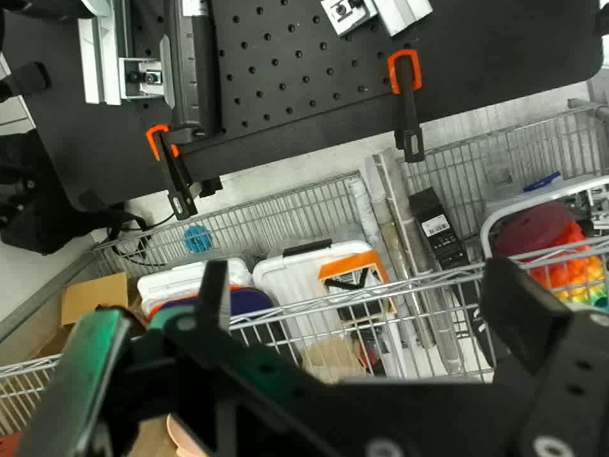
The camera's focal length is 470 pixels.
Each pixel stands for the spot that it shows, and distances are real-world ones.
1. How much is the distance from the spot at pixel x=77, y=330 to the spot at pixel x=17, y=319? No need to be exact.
~1127 mm
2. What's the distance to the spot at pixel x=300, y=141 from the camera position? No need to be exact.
~511 mm
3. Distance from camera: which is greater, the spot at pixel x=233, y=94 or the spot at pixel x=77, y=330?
the spot at pixel x=233, y=94
